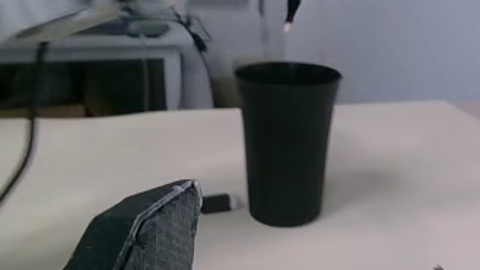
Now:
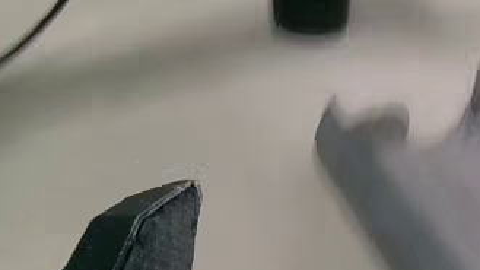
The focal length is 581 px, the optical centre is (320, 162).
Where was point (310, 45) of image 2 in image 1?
[282, 226]
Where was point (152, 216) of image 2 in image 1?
on the gripper
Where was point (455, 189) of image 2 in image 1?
out of view
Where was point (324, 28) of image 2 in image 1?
[296, 209]
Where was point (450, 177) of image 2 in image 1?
out of view
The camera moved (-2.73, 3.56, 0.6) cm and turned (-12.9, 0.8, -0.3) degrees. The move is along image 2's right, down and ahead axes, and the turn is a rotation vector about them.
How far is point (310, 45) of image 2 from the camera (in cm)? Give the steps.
Match in image 1: (282, 226)
Lens distortion: small
With the camera's turn undone = (282, 226) rotated by (12.9, -0.8, 0.3) degrees = (274, 94)
Parallax in y = 94 - 45 = 49 px
Pixels from centre = 94 - 162 = -68 px
Depth = (focal length * move down - pixels from centre * move ahead) / parallax = (581 * 3.56 - (-68) * 0.6) / 49 = (2068.36 - (-40.8)) / 49 = 2109.16 / 49 = 43.0 cm
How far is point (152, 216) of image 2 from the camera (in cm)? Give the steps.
Match in image 1: it moves with the camera, so can't triangulate
Depth by eye: about 7.7 cm
